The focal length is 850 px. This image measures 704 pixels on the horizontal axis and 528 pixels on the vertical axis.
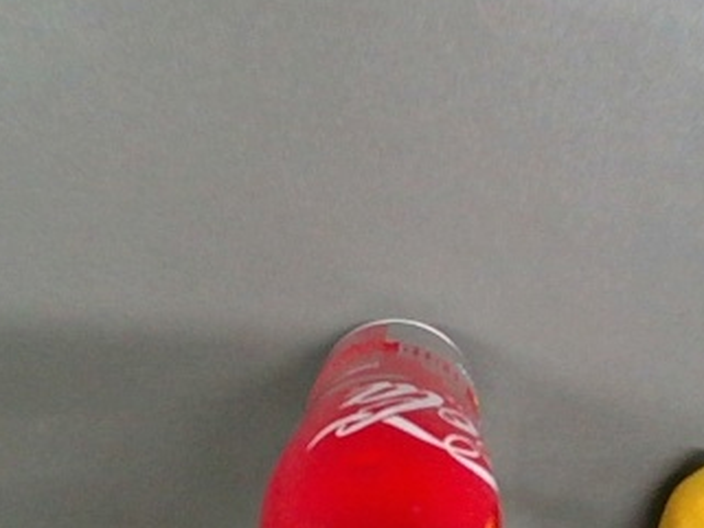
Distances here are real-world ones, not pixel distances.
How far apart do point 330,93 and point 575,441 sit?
0.150m

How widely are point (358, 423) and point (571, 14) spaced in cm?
17.4

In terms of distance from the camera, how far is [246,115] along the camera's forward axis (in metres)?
0.290

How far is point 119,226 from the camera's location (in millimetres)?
297

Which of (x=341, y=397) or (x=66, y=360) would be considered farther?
(x=66, y=360)

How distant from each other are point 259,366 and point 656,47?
174mm

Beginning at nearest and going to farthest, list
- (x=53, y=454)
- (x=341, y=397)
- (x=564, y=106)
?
(x=341, y=397) → (x=564, y=106) → (x=53, y=454)

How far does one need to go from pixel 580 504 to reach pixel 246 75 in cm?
19.2

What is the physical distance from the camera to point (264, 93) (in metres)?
0.289

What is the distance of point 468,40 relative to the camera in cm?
28.3

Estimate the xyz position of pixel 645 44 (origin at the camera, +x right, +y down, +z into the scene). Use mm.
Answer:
(98, -73, 281)

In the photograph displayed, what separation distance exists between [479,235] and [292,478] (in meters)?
0.149

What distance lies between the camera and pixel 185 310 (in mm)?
299

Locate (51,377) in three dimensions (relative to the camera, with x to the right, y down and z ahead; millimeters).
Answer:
(-106, 41, 305)

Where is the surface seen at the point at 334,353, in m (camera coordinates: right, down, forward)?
(-0.005, 0.028, 0.261)

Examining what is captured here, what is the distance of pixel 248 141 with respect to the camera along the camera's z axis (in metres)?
0.291

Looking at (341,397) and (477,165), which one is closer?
(341,397)

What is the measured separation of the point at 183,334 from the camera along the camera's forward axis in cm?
30.0

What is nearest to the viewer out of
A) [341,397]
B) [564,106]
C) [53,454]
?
[341,397]

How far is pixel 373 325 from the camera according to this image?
0.284 m

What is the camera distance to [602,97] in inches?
11.16
